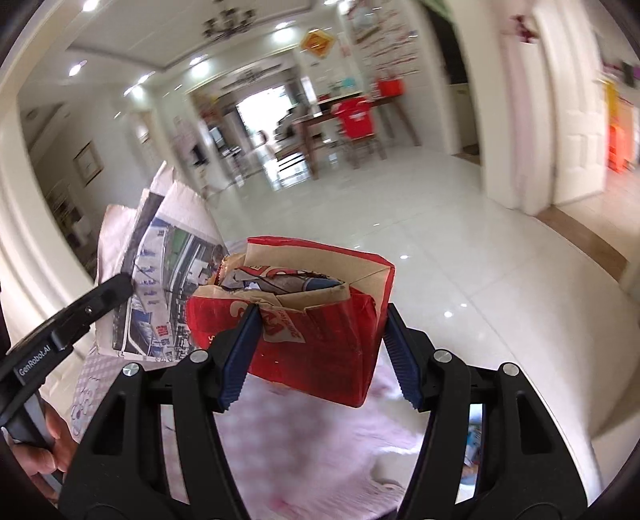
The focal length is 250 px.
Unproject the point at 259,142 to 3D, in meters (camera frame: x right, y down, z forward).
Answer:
(-1.372, -2.290, 4.961)

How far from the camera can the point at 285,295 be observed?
4.45 inches

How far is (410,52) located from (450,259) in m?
2.33

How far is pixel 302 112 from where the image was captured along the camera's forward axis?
4.68 m

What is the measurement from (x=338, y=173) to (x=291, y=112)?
2892 millimetres

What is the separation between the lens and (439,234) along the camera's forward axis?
1370 mm

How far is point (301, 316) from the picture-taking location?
10.7cm

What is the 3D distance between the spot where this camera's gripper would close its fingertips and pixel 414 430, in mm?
797

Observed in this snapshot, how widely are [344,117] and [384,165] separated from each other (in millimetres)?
700

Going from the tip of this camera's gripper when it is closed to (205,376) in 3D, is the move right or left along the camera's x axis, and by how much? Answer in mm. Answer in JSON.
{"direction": "left", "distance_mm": 41}

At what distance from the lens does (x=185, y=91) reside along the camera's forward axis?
128.33 inches

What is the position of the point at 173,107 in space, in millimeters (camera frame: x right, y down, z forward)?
(-2666, -2522, 3325)

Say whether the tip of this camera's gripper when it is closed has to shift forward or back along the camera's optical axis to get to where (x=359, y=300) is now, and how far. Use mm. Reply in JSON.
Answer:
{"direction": "back", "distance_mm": 23}

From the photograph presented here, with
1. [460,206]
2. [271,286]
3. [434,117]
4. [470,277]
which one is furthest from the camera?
[434,117]

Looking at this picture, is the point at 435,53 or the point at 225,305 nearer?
the point at 225,305

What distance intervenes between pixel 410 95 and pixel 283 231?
224.4cm

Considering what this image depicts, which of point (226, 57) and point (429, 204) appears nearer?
point (429, 204)

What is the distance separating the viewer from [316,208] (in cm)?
219.3

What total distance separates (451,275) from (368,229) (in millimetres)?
707

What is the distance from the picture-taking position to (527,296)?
80.4cm

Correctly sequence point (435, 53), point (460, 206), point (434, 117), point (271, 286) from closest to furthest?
point (271, 286)
point (460, 206)
point (435, 53)
point (434, 117)

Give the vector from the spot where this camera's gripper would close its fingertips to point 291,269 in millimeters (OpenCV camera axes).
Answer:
(-17, -25, 0)

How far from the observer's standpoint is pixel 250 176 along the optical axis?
4409 millimetres

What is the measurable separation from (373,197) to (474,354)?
153.4 centimetres

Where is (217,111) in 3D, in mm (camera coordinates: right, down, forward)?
(-2226, -2920, 4386)

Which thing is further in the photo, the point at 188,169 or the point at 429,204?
the point at 188,169

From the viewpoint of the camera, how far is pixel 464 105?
2087 mm
